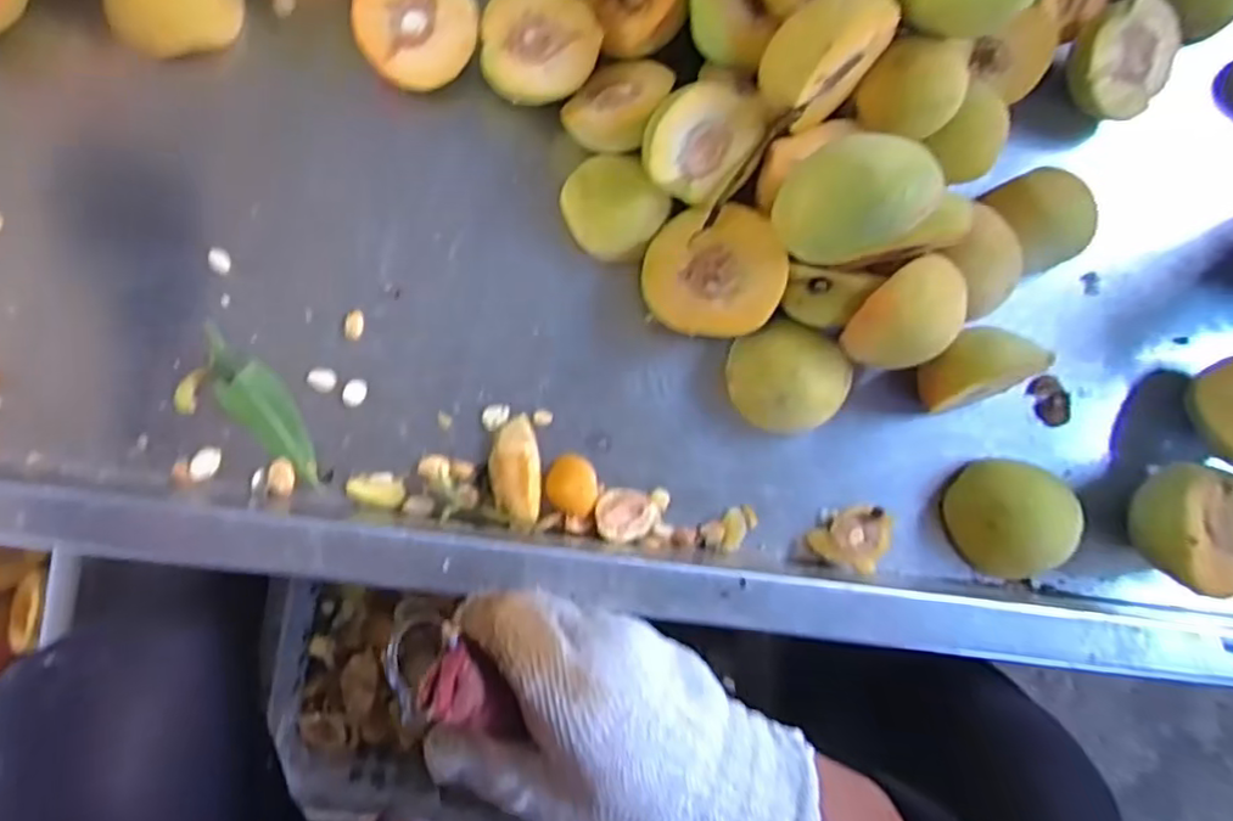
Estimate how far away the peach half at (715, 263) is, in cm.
40.8
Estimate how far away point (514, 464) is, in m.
0.388
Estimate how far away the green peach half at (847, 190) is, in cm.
34.9
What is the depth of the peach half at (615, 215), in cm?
41.4
